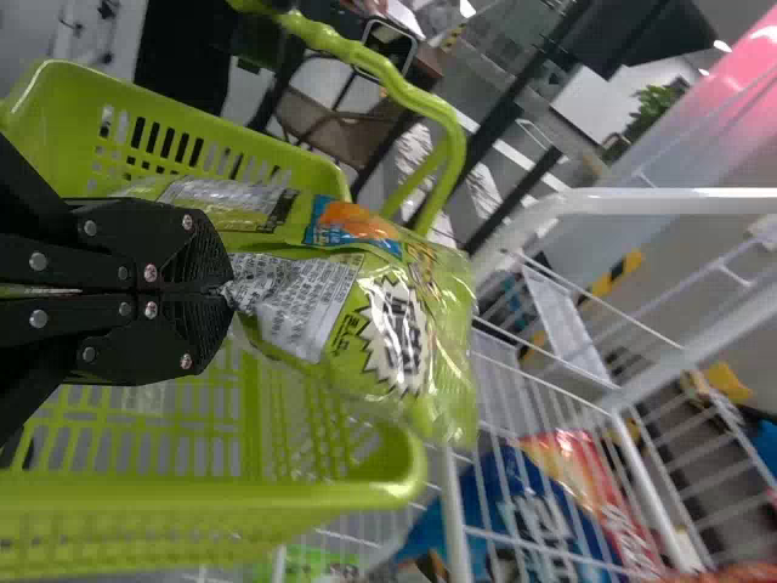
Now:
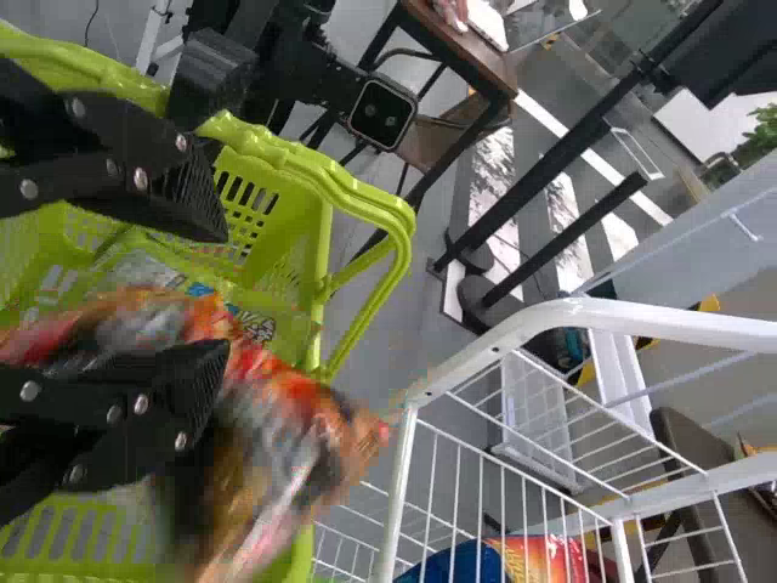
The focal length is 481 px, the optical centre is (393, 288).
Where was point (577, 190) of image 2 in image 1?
[495, 177]
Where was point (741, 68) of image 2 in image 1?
[627, 42]
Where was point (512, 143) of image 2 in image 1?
[430, 141]
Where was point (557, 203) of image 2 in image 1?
[480, 192]
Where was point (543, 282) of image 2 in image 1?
hidden
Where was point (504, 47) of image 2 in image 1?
[421, 37]
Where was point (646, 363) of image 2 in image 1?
[587, 319]
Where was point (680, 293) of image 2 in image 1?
[602, 252]
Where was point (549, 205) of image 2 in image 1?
[473, 195]
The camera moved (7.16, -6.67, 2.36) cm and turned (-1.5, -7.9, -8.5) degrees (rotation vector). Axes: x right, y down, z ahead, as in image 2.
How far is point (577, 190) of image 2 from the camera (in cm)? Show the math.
In image 1: (495, 177)
Lens distortion: small
Without the rotation = (495, 177) rotated by (1.5, 7.9, 8.5) degrees = (585, 181)
Disparity in y = 181 - 190 = -9 px, too small to triangulate
Depth by eye ≈ 418.0 cm
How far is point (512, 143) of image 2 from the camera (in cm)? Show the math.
In image 1: (430, 141)
Lens distortion: small
Without the rotation = (430, 141) rotated by (1.5, 7.9, 8.5) degrees = (521, 136)
Disparity in x = 521 - 512 = 9 px, too small to triangulate
Depth by eye ≈ 388.2 cm
